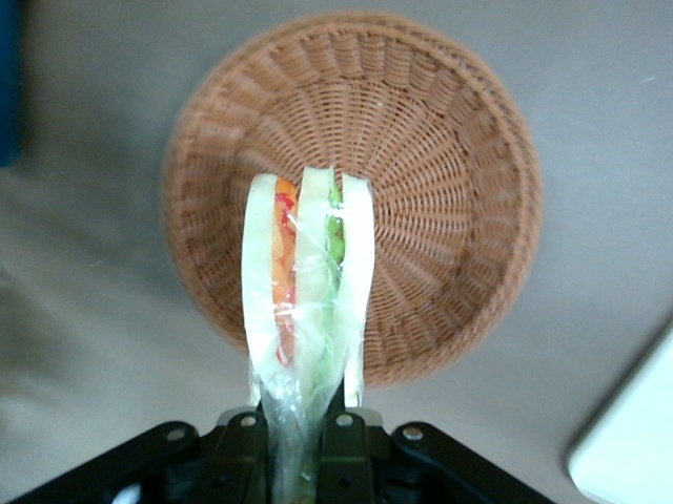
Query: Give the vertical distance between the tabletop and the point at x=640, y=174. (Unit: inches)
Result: about 0.0 in
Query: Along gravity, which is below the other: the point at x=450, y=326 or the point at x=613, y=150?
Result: the point at x=613, y=150
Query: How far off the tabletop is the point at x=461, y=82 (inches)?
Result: about 1.8 in
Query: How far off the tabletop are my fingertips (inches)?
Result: about 8.8 in
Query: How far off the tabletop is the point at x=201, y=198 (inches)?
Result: about 1.2 in
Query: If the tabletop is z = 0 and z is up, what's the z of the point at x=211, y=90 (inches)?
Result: about 2.1 in
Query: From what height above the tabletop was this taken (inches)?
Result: about 14.4 in
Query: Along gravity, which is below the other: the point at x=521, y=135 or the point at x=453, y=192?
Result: the point at x=453, y=192
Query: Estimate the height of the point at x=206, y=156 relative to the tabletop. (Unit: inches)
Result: about 1.3 in
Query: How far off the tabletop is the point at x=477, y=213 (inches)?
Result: about 0.6 in
